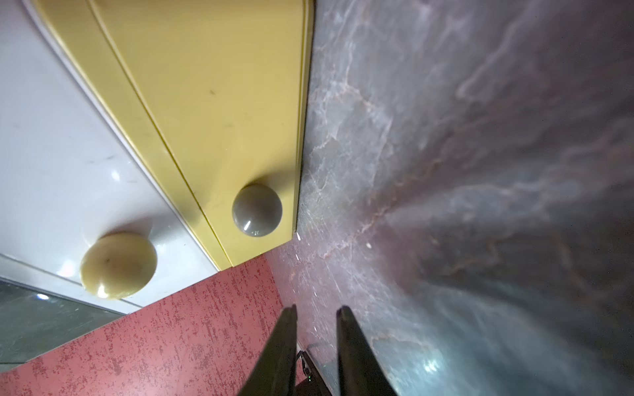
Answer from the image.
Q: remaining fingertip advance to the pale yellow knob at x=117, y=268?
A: 1.1 centimetres
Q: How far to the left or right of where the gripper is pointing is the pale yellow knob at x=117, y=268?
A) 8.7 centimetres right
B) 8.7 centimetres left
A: B
